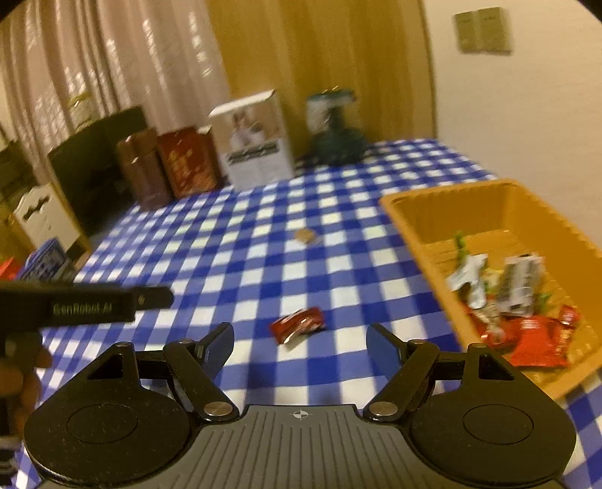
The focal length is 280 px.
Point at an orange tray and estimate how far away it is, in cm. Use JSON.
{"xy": [502, 221], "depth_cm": 31.7}
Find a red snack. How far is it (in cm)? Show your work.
Pixel: (301, 321)
Edge pixels: (273, 334), (322, 314)
Size in pixels = √((322 - 273)² + (334 - 314)²) = 53 px
Physical size ≈ 5.3 cm
Depth = focal length · physical size / size in pixels = 280 · 5.3 / 53 = 28.0 cm
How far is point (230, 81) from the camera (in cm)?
56.4
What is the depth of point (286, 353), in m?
0.256
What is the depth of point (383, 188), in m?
0.477
